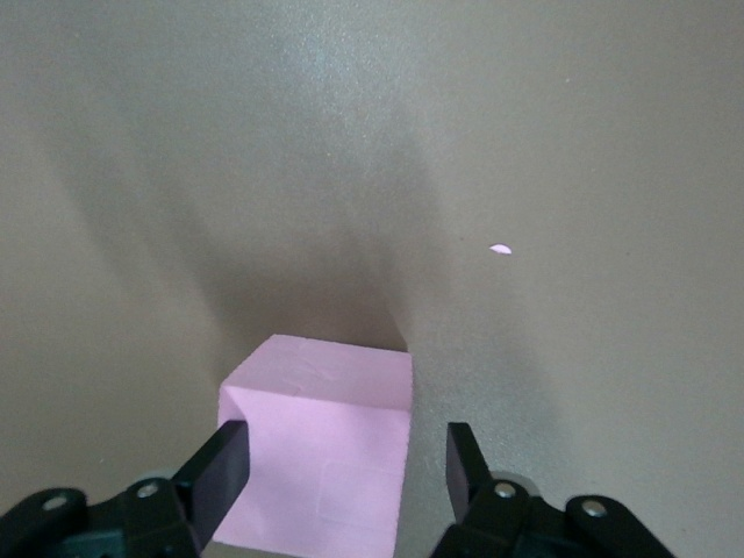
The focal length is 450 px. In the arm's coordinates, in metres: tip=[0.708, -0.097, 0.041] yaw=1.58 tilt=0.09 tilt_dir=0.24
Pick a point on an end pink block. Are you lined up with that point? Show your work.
End pink block: at (323, 406)
Where the gripper would land: (347, 454)
Gap right in the picture ~ -0.006 m
Gap up in the picture ~ 0.026 m
Picture right, in the arm's axes = (cos(yaw), sin(yaw)) = (cos(1.58), sin(1.58)) = (-0.009, 1.000)
Picture up, in the arm's axes = (-sin(yaw), cos(yaw)) = (-1.000, -0.009)
Move = gap right * picture right + gap up * picture up = -0.006 * (-0.009, 1.000) + 0.026 * (-1.000, -0.009) = (-0.026, -0.006) m
Target = tip + move = (0.708, -0.097) + (-0.026, -0.006) = (0.682, -0.103) m
Distance to move = sqrt((-0.026)**2 + (-0.006)**2) = 0.027 m
Lined up (within 0.02 m)? 0.027 >= 0.02, so no
